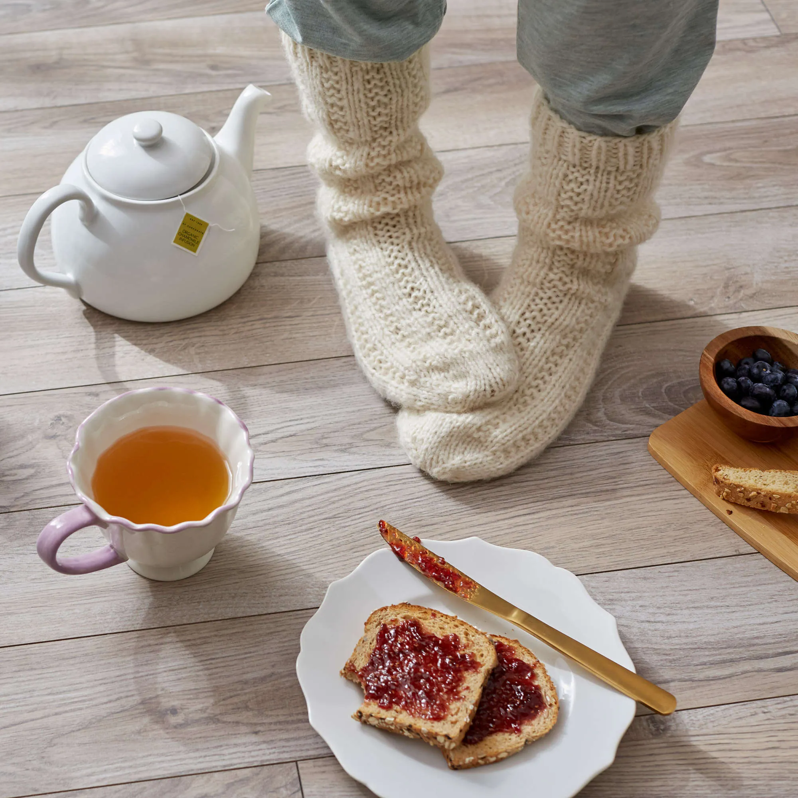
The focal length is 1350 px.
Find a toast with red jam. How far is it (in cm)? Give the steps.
Position in the image: (420, 672)
Edge pixels: (363, 636), (475, 708)
Size in pixels = sqrt((475 - 363)^2 + (708 - 636)^2) = 133 px
True size ≈ 8.5 cm
Distance from the camera = focal length * true size / size in pixels = 1350 * 8.5 / 133 = 86.3 cm
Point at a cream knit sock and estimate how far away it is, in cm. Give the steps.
Position in the image: (553, 293)
Edge pixels: (473, 478), (620, 137)
Size in pixels = sqrt((620 - 473)^2 + (478 - 137)^2) = 371 px
True size ≈ 28.2 cm
Distance from the camera = focal length * true size / size in pixels = 1350 * 28.2 / 371 = 102.6 cm
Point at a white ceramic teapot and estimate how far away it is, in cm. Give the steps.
Position in the image: (153, 214)
Edge pixels: (45, 284), (265, 95)
Size in pixels = sqrt((265 - 45)^2 + (284 - 95)^2) = 290 px
True size ≈ 22.5 cm
Distance from the camera = focal length * true size / size in pixels = 1350 * 22.5 / 290 = 104.7 cm
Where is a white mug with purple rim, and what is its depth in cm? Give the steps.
Position in the image: (149, 538)
Edge pixels: (80, 573), (216, 399)
Size in pixels = sqrt((216 - 80)^2 + (573 - 399)^2) = 221 px
True size ≈ 14.5 cm
Distance from the camera = focal length * true size / size in pixels = 1350 * 14.5 / 221 = 88.6 cm
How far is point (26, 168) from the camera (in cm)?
123.2
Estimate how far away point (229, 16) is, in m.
1.39
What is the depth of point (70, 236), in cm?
105.5
